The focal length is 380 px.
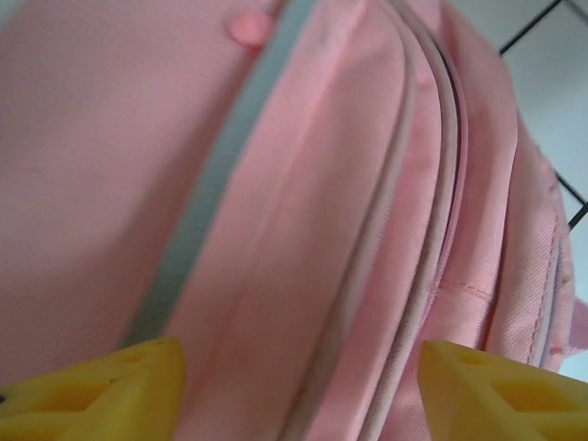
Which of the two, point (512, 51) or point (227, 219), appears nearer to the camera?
point (227, 219)

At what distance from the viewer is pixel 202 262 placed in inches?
4.54

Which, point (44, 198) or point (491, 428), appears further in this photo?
point (44, 198)

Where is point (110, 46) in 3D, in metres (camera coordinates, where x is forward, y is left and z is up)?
(0.135, 0.066, 0.062)

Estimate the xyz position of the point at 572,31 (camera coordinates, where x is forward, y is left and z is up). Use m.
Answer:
(0.240, -0.178, 0.121)

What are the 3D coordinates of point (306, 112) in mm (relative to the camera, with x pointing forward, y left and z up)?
(134, -4, 38)

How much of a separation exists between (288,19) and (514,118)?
0.096 meters

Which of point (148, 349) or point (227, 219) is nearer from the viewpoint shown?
point (148, 349)

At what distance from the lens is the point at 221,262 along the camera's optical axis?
11.6cm

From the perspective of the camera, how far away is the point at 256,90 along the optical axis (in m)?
0.132

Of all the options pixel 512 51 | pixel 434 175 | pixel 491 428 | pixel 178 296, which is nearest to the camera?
pixel 491 428

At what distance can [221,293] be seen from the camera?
115 mm

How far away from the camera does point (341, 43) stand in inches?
5.60

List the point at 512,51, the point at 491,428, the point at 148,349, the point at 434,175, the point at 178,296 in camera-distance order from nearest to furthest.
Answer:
the point at 491,428 < the point at 148,349 < the point at 178,296 < the point at 434,175 < the point at 512,51

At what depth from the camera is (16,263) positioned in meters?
0.112

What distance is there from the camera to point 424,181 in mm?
135

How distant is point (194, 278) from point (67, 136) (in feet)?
0.212

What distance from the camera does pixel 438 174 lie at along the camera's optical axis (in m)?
0.136

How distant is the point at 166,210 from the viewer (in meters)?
0.125

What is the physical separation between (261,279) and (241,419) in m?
0.040

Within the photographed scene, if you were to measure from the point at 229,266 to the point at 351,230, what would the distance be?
40 millimetres

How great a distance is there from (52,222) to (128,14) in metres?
0.080
